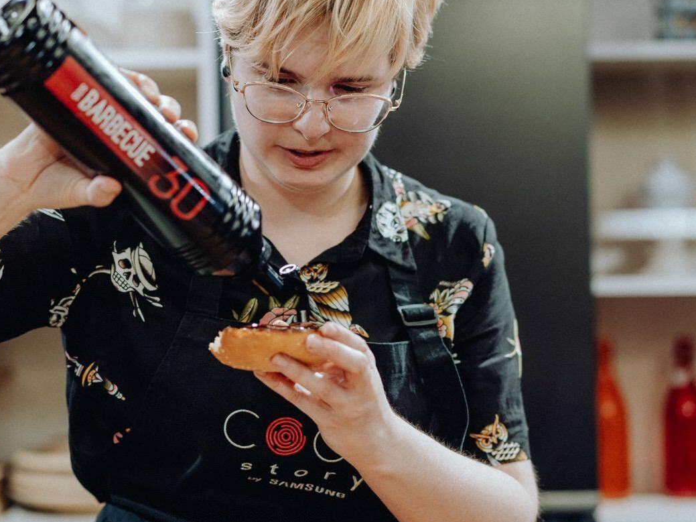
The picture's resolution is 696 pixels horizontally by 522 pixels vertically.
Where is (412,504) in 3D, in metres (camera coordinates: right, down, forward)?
(0.06, 0.23, 0.96)

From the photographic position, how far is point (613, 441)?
2284mm

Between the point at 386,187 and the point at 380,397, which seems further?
the point at 386,187

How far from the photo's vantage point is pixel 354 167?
3.72 feet

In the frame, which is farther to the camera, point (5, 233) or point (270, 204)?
point (270, 204)

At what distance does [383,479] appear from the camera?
0.93 m

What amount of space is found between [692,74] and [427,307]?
1.58m

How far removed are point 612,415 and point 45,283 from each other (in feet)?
5.10

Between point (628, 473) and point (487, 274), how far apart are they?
4.44 ft

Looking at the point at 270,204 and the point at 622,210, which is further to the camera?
the point at 622,210

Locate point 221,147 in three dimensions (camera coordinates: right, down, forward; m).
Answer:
(-0.15, -0.13, 1.17)

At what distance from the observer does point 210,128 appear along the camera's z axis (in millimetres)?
2058

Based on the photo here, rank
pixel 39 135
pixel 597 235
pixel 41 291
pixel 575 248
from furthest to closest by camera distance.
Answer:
pixel 597 235 → pixel 575 248 → pixel 41 291 → pixel 39 135

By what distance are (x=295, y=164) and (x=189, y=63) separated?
1128 millimetres

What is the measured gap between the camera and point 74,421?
44.2 inches

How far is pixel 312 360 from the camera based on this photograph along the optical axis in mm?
825

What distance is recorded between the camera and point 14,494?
2.16m

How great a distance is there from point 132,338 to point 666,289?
140 cm

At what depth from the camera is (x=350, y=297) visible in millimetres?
1114

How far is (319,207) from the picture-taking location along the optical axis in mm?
1147

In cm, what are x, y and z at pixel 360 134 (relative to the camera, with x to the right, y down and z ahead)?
(1, -13, 103)

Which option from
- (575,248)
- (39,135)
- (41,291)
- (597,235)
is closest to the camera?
(39,135)

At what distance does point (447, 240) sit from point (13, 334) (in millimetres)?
490
